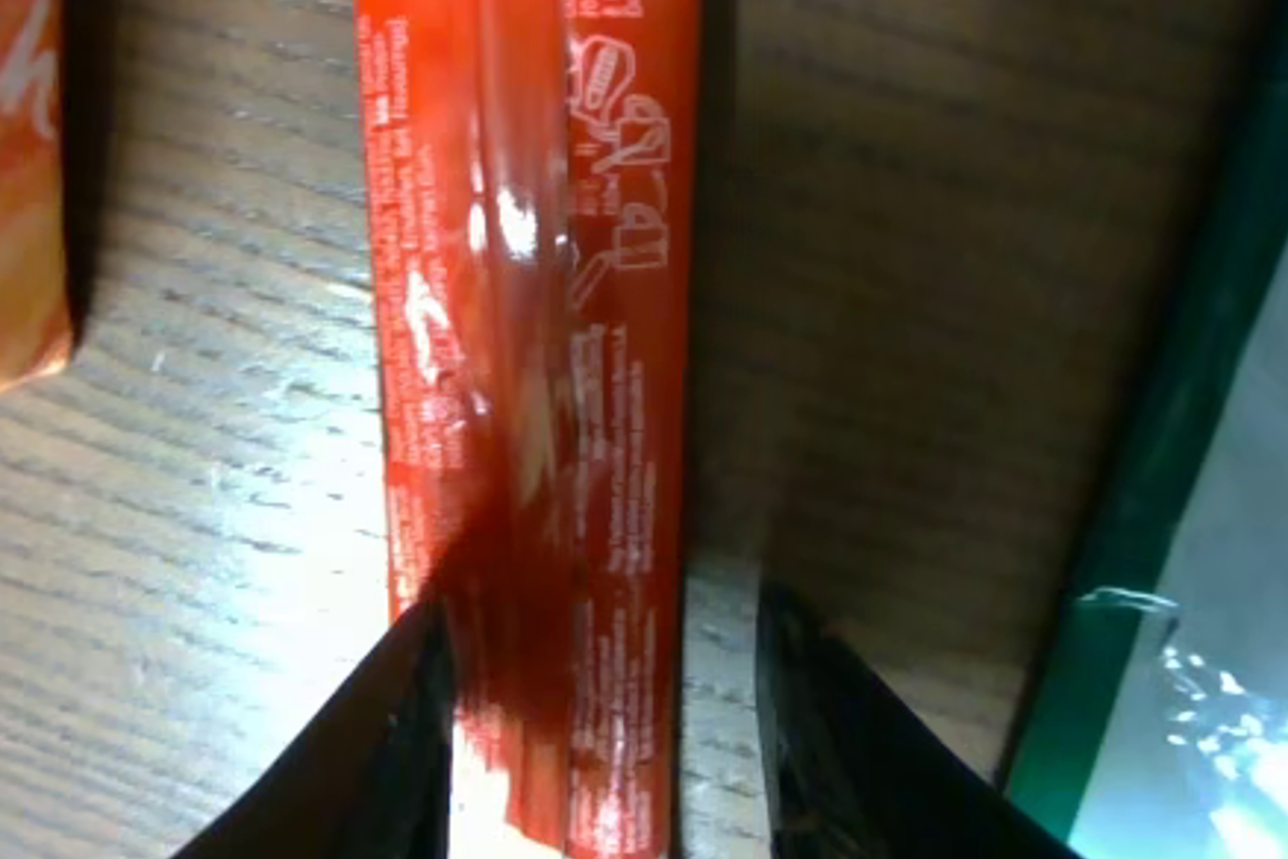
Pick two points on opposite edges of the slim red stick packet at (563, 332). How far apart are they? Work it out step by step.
Physical size ≈ 2.8 cm
Edge pixels: (380, 332), (683, 332)
Size in pixels = 683 - 380 = 303 px
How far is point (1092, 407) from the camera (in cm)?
8.8
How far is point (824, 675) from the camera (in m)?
0.074
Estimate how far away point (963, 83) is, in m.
0.083
